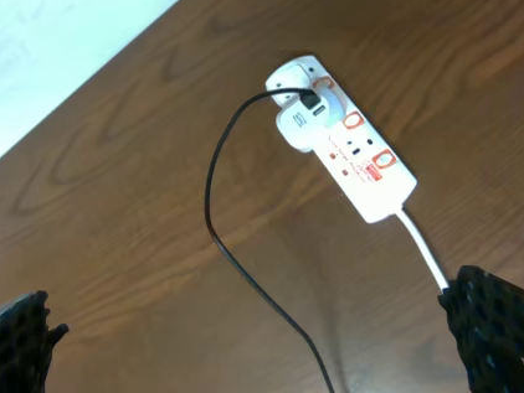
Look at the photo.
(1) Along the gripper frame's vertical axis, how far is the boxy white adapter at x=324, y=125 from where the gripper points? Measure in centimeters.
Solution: 6.1 centimeters down.
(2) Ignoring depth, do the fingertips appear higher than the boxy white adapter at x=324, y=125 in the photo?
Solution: No.
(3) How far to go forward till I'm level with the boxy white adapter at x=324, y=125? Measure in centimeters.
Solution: 32.1 centimeters.
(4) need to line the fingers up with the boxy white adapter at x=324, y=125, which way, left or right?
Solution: Right.
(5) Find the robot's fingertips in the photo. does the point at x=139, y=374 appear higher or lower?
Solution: Lower.
